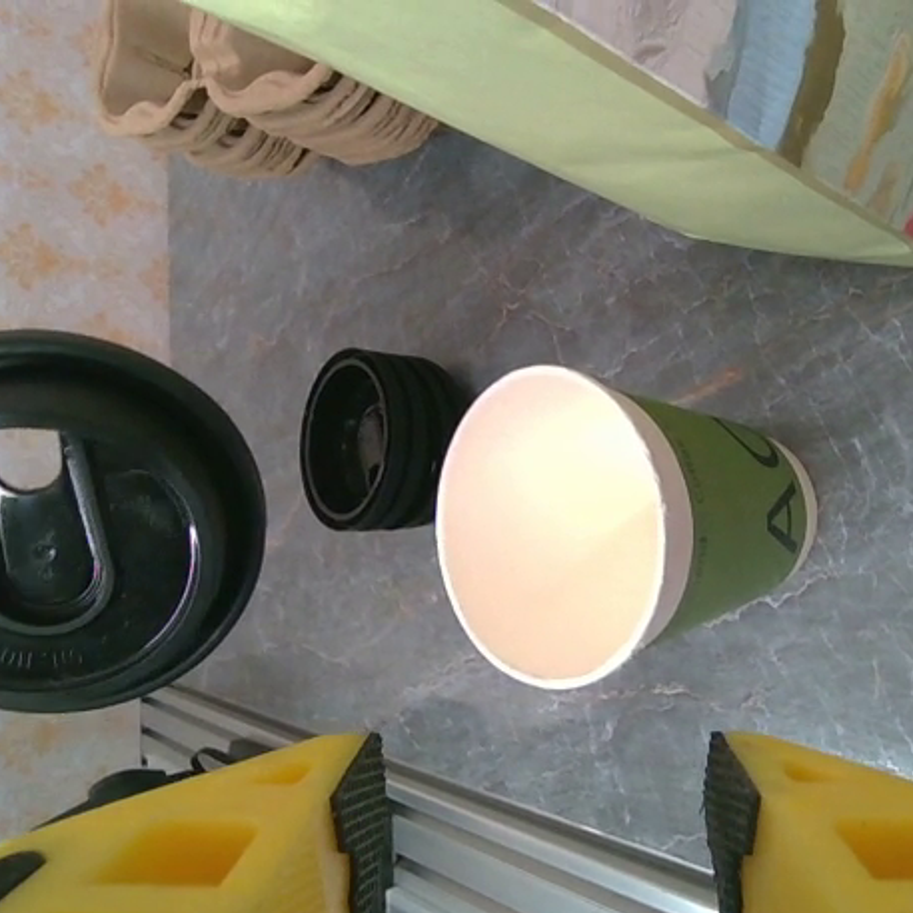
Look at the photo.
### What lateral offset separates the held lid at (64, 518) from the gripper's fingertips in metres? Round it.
Left: 0.10 m

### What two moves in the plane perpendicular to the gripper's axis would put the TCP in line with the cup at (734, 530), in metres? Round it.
Right: 0.05 m and down: 0.04 m

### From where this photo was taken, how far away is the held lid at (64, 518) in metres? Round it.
0.16 m

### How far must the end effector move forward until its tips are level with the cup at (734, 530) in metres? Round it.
0.12 m

